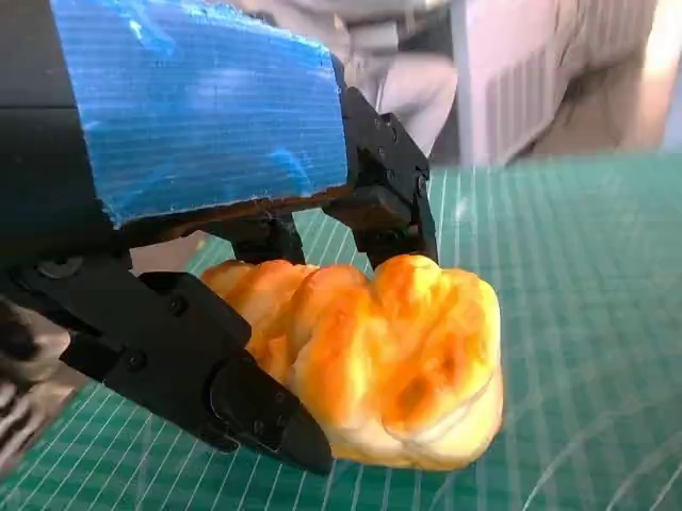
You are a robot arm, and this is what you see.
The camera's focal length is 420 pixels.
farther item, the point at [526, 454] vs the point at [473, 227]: point at [473, 227]
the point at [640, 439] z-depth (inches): 5.2
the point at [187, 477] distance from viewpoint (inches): 6.0
